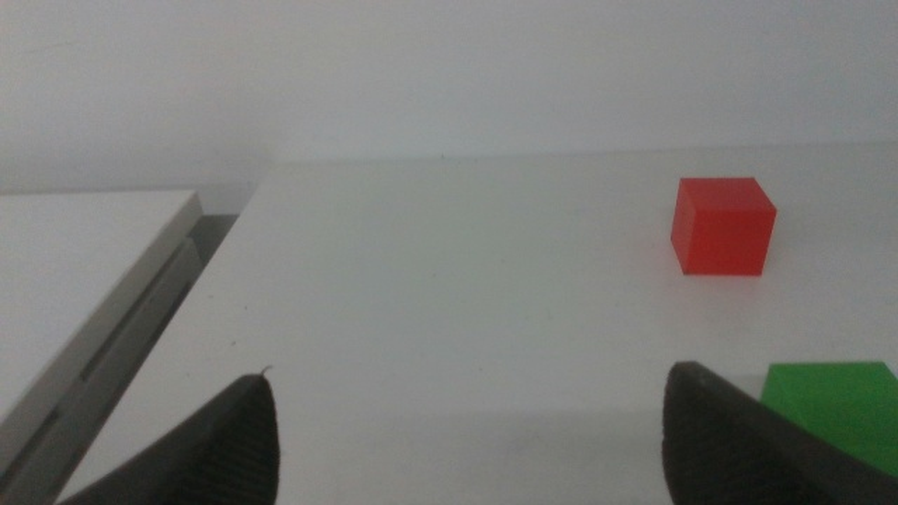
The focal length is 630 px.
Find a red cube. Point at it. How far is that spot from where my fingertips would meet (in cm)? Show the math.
Where the fingertips would meet: at (475, 408), depth ≈ 11.9 cm
Red cube: at (724, 215), depth ≈ 41.0 cm
Forward = object depth − fingertip depth = 41.0 − 11.9 = 29.1 cm
Right of the fingertips ≈ 16.9 cm
Down from the fingertips ≈ -5.5 cm
Distance = √(forward² + right² + down²) = √(29.1² + 16.9² + (-5.5)²) = 34.1 cm
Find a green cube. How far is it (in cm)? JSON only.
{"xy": [834, 397], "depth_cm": 26.1}
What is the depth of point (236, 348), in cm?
39.6
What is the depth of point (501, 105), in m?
0.612
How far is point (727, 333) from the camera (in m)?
0.383
